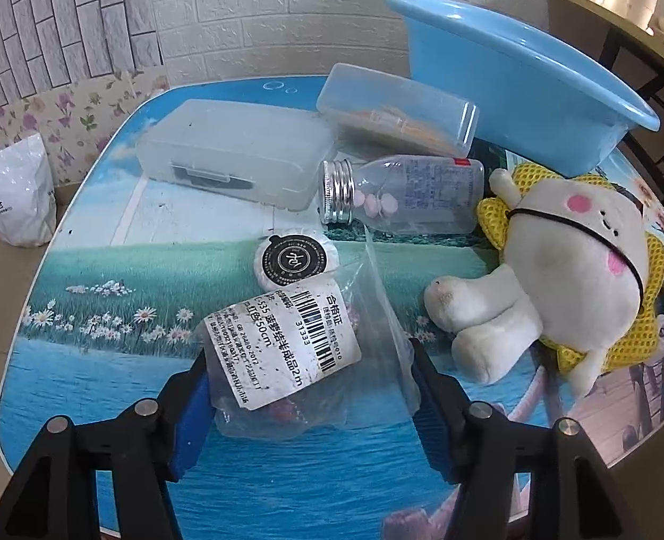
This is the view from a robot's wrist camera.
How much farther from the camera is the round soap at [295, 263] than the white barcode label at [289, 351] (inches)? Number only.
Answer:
1.7
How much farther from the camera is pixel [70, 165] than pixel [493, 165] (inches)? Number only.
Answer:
24.0
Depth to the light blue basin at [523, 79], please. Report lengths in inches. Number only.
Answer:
5.6
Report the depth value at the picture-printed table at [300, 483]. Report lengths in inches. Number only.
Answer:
3.8
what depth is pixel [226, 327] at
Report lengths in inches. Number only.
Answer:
3.8
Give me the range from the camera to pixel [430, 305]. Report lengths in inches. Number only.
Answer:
5.0
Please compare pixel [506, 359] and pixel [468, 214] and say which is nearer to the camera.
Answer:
pixel [506, 359]
